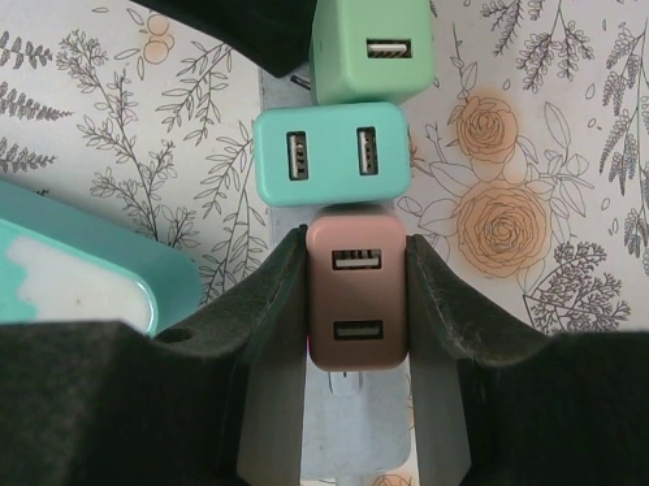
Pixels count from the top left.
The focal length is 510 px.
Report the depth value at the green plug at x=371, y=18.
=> Roughly 13.0 cm.
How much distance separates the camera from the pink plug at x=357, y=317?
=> Roughly 12.8 cm.
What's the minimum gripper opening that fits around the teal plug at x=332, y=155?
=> Roughly 2.6 cm.
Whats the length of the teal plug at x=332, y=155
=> Roughly 3.9 cm.
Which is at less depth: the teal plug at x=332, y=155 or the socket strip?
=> The teal plug.
